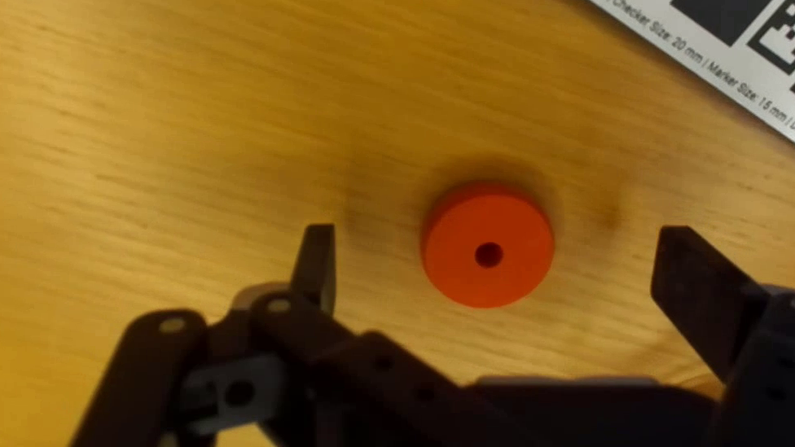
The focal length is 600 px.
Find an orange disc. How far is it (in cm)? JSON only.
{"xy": [489, 244], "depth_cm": 16.6}
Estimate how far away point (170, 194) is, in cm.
16.6
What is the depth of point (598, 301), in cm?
18.0
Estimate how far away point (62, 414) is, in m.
0.195
